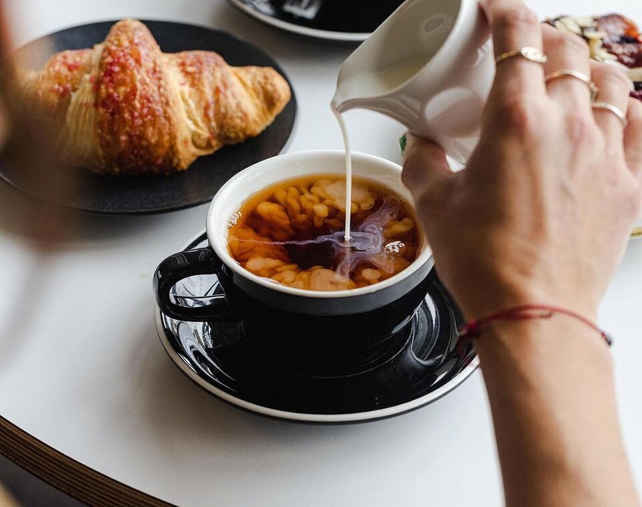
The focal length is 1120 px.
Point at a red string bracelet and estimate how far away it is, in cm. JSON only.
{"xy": [527, 315], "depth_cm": 41.8}
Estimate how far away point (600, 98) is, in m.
0.469
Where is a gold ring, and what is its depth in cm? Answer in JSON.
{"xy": [576, 76], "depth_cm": 45.4}
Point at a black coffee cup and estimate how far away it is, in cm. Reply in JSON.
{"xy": [288, 307], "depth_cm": 49.6}
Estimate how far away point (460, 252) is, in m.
0.435
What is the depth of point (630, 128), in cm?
47.0
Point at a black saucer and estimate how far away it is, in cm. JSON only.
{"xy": [327, 393], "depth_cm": 51.2}
